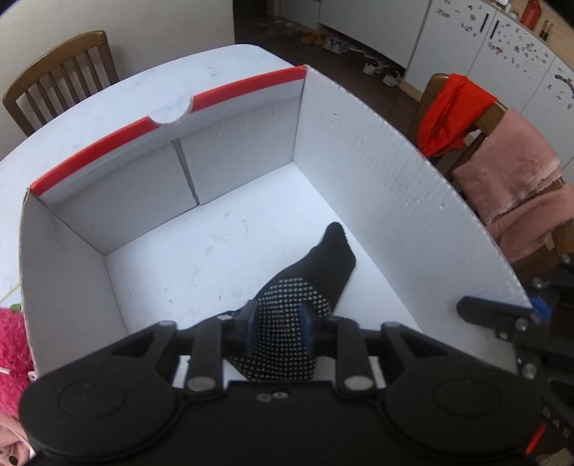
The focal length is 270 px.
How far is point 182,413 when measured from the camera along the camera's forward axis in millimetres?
49

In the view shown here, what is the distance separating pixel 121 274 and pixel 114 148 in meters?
0.111

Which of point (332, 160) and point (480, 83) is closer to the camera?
point (332, 160)

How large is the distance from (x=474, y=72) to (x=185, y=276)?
1756mm

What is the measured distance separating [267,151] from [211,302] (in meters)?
0.124

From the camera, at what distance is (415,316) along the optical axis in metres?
0.181

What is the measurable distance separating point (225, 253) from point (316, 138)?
4.39 inches

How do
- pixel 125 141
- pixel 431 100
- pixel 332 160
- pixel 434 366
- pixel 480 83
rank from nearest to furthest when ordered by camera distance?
pixel 434 366 → pixel 125 141 → pixel 332 160 → pixel 431 100 → pixel 480 83

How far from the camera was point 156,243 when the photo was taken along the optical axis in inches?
8.07

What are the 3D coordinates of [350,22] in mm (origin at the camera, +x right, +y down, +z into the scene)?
(535, -1729, 1477)

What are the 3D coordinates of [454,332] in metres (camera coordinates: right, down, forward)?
(0.119, 0.059, 0.149)

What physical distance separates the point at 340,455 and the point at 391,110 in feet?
5.790

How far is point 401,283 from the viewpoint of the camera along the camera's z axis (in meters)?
0.184

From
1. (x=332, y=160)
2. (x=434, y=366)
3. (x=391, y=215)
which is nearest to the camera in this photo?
(x=434, y=366)

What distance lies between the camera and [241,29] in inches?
73.54

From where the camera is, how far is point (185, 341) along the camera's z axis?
0.090 meters

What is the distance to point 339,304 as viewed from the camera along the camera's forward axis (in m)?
0.189

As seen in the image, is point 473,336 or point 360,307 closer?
point 473,336

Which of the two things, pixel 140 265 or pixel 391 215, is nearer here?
pixel 391 215

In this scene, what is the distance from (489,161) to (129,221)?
21.83 inches

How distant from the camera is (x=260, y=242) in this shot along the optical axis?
0.685 feet

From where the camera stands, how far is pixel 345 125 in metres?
0.155

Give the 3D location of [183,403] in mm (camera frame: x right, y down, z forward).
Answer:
(-23, 37, 52)
